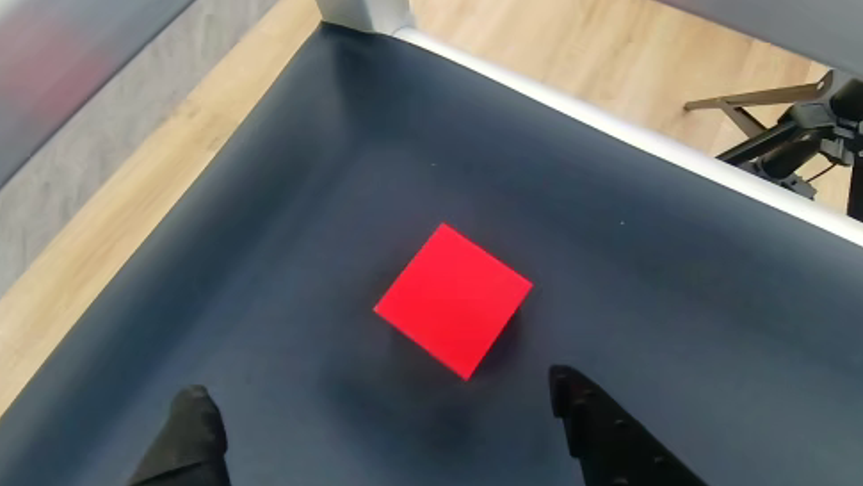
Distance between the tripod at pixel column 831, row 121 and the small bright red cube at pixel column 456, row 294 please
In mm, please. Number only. 468
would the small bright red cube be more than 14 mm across yes
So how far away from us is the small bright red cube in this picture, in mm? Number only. 112
